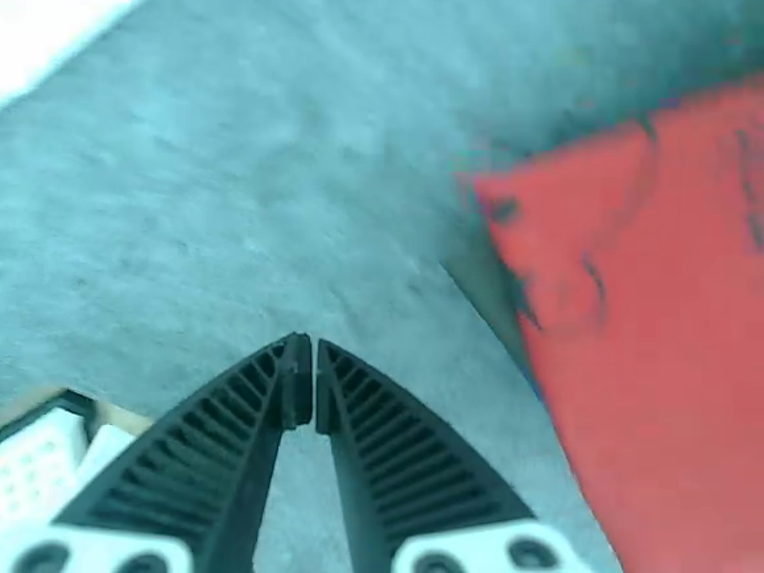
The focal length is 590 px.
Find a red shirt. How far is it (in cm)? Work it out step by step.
Location: (659, 322)
Edge pixels: (604, 132), (604, 530)
Size in the image = 530 − 132 = 398 px
Real size ≈ 13.0 cm
Distance = focal length × real size ÷ size in the image = 590 × 13.0 ÷ 398 = 19.3 cm
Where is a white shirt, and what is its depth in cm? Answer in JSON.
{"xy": [27, 7], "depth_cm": 20.0}
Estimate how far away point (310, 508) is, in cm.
27.6
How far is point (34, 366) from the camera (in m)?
0.242
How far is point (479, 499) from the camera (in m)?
0.086
